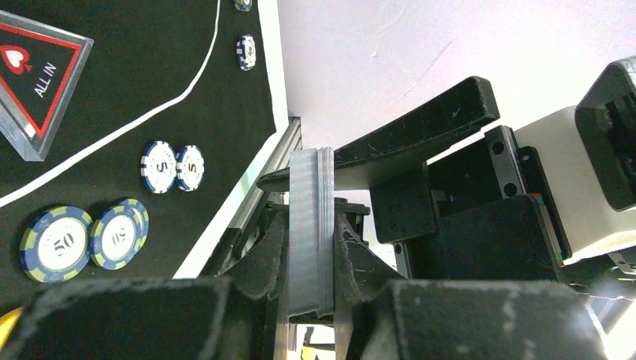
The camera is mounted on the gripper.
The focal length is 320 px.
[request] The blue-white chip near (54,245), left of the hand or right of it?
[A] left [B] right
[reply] A
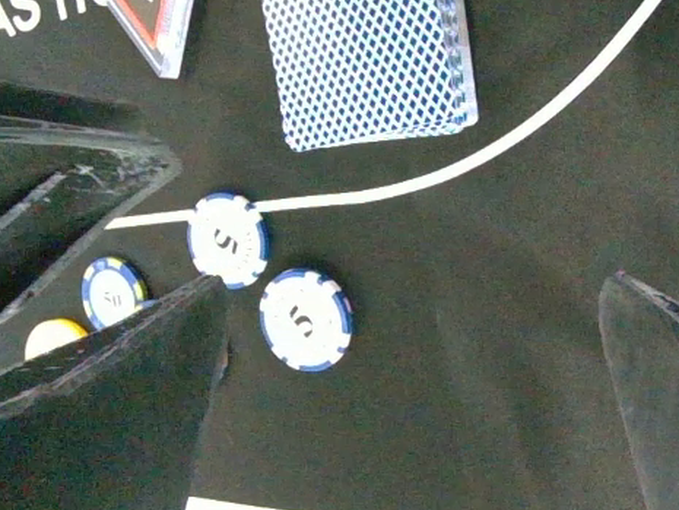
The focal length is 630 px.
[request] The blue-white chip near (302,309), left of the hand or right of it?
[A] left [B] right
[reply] A
